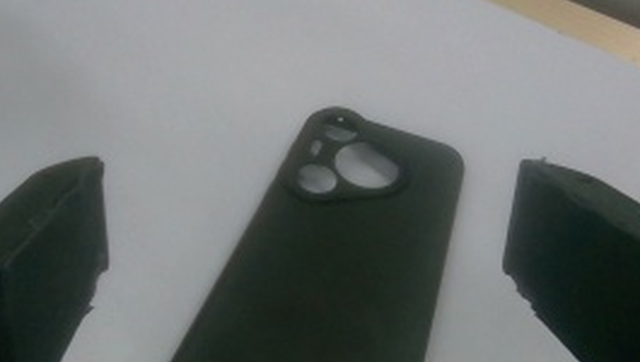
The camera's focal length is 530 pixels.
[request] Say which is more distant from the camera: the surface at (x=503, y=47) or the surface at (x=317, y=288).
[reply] The surface at (x=503, y=47)
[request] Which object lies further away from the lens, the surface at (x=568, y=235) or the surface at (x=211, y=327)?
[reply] The surface at (x=211, y=327)
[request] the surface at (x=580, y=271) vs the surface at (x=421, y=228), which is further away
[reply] The surface at (x=421, y=228)
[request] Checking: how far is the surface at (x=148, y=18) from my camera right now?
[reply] Roughly 32 cm
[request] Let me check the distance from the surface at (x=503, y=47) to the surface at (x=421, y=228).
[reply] Roughly 17 cm
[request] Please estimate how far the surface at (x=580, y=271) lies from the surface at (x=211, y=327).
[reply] Roughly 13 cm
